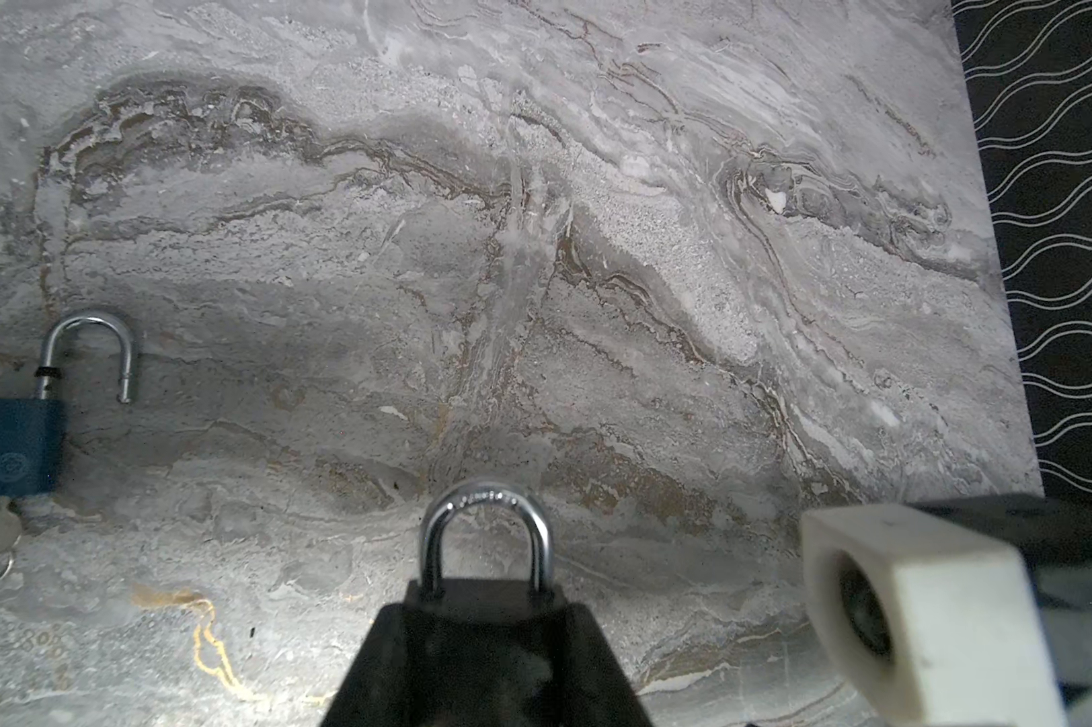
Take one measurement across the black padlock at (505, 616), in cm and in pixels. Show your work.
Actual size ≈ 3.0 cm
Edges: (405, 616), (564, 616)
Apparent size = 564 - 405 = 159 px
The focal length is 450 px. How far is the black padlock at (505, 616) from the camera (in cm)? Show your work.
Depth = focal length * actual size / apparent size = 450 * 3.0 / 159 = 8.5 cm
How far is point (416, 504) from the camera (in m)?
0.230
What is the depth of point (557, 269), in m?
0.277
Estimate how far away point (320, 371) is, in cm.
22.4
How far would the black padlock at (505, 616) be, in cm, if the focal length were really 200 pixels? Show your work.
Depth = focal length * actual size / apparent size = 200 * 3.0 / 159 = 3.8 cm
